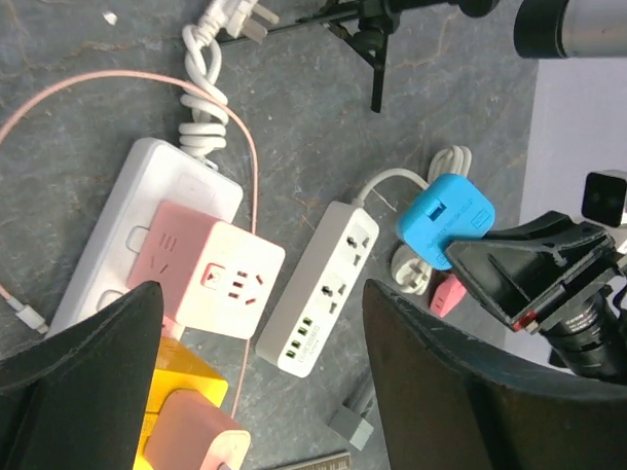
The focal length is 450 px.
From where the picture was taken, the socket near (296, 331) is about 14.9 inches away.
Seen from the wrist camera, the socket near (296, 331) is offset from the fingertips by 1.1 inches right.
